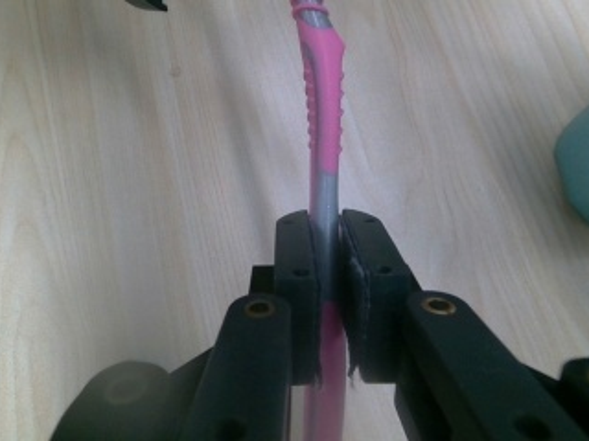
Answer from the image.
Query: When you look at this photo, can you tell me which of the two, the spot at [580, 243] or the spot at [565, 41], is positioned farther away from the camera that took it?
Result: That would be the spot at [565, 41].
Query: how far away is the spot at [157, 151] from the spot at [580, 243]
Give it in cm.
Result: Roughly 20.4 cm in a straight line.
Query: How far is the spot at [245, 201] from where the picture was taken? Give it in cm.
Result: Maybe 18.5 cm.
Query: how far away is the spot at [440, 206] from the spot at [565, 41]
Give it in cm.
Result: Roughly 12.7 cm.
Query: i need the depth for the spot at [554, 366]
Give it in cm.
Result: It's roughly 17.2 cm from the lens.
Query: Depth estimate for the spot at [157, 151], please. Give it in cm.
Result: 18.9 cm.
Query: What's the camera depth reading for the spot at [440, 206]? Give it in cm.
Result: Estimated at 18.9 cm.
